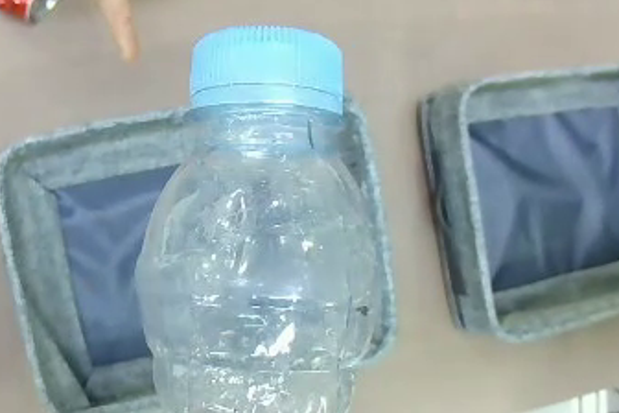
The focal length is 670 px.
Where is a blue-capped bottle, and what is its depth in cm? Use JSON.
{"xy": [255, 275], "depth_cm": 10.3}
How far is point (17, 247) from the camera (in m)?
0.49
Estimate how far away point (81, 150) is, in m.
0.53
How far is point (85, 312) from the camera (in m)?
0.56
